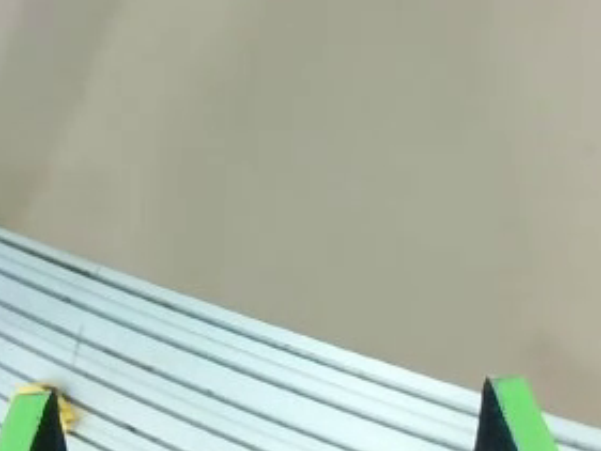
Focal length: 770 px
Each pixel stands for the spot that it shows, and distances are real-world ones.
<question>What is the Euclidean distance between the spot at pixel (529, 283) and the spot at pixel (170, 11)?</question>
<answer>About 0.297m.</answer>
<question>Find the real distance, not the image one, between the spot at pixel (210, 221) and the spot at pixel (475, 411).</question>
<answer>About 0.250m.</answer>
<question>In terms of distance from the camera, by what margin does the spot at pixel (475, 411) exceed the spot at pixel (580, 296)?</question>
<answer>About 0.149m.</answer>
